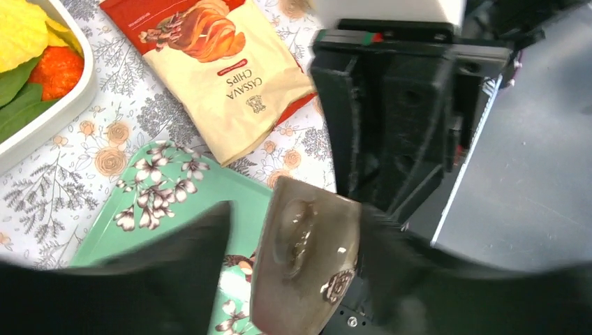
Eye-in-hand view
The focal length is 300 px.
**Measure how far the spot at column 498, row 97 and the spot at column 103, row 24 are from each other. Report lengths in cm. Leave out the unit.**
67.5

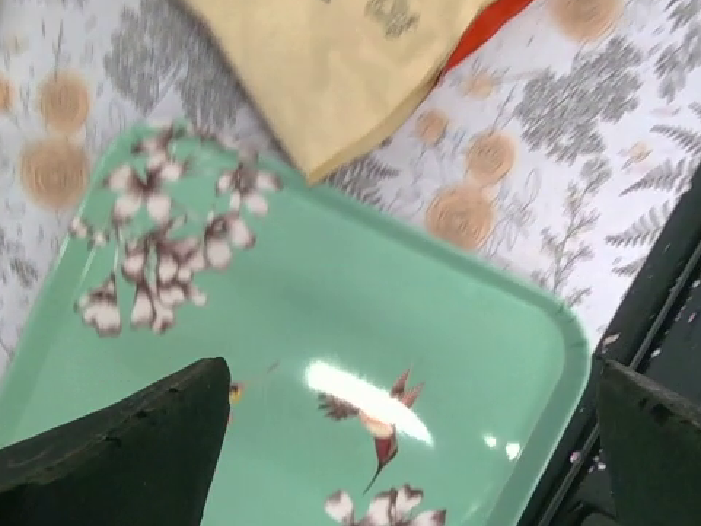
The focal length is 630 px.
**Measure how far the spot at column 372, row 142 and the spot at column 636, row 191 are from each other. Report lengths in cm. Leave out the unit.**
16.3

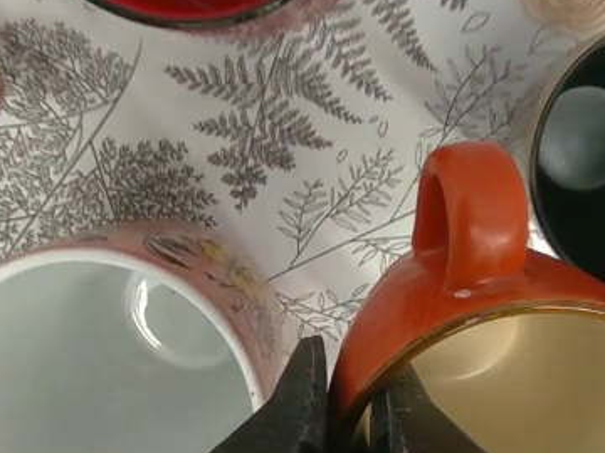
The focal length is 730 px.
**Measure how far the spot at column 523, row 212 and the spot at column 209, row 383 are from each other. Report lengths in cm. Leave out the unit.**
18.6

